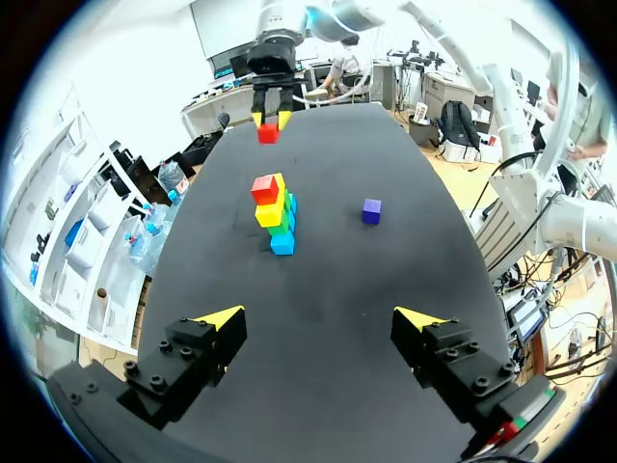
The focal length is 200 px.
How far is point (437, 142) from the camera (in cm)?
164.4
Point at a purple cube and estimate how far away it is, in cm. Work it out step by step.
Position in the image: (372, 210)
Edges: (371, 200), (371, 225)
Span in pixels = 225 - 200 = 25 px
True span ≈ 4.4 cm
Distance = focal length × true span / span in pixels = 200 × 4.4 / 25 = 35.2 cm
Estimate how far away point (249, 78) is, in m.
2.061
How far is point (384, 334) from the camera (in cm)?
24.3
